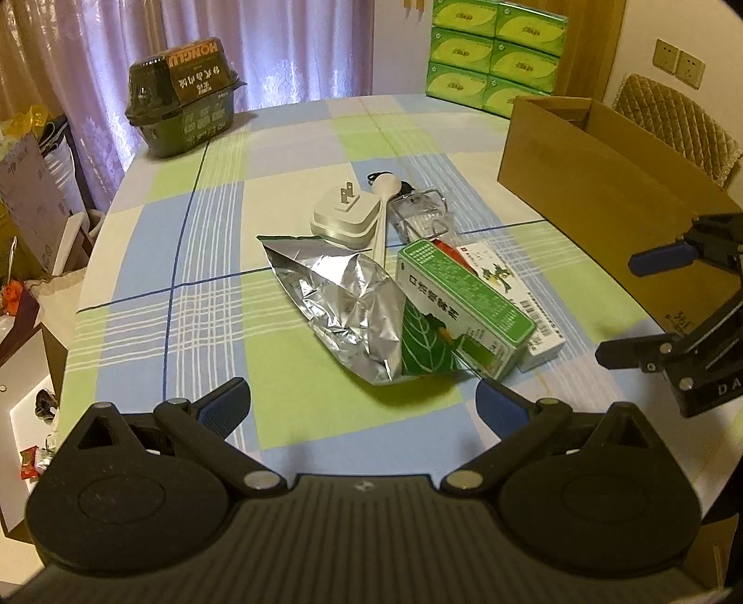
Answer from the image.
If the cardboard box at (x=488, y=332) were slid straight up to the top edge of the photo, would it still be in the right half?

yes

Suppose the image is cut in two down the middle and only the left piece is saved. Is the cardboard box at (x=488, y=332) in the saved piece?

no

